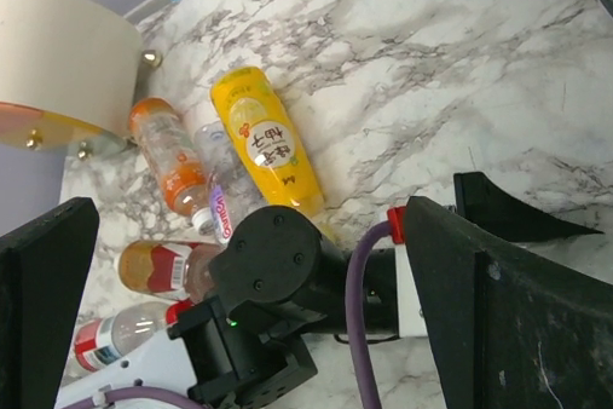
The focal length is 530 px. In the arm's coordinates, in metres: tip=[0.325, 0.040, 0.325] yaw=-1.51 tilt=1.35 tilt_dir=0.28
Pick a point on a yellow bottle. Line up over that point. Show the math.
Yellow bottle: pixel (247, 103)
Spot straight below the gripper: (572, 285)
Offset right in the image ~ -0.251 m
Offset up in the image ~ 0.200 m
Image right, in the arm's axes = (cos(yaw), sin(yaw)) = (cos(-1.51), sin(-1.51)) = (0.061, -0.998)
Image up, in the arm's axes = (-sin(yaw), cos(yaw)) = (0.998, 0.061)
Move = offset right * image right + offset up * image up = -0.251 * (0.061, -0.998) + 0.200 * (0.998, 0.061) = (0.184, 0.263) m
Goal = tip + move = (0.325, 0.040) + (0.184, 0.263) = (0.509, 0.303) m
Distance to move = sqrt(0.184**2 + 0.263**2) = 0.321 m
Lined up before moving (within 0.02 m)? 0.321 >= 0.02, so no
